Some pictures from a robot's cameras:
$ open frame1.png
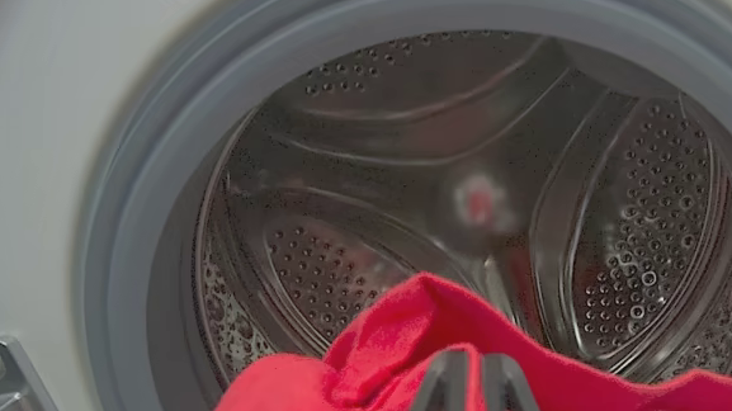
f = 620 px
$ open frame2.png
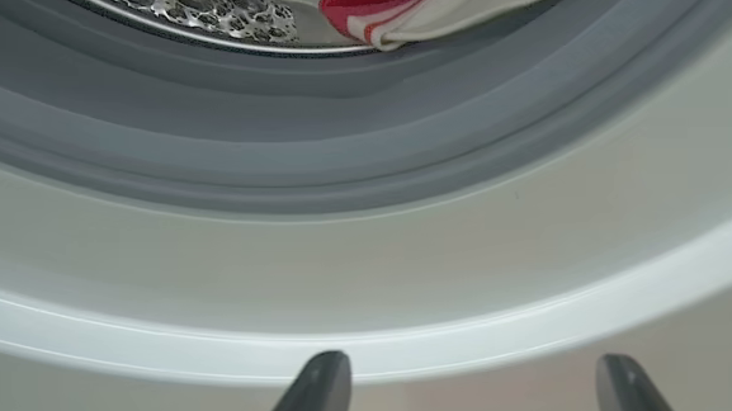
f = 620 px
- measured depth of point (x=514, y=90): 17 cm
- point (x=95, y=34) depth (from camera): 25 cm
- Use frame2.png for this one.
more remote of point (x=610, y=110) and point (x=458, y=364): point (x=458, y=364)
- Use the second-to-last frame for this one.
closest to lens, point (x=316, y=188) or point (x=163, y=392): point (x=163, y=392)
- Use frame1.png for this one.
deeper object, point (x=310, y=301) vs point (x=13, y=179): point (x=310, y=301)
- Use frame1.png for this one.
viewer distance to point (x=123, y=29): 24 cm
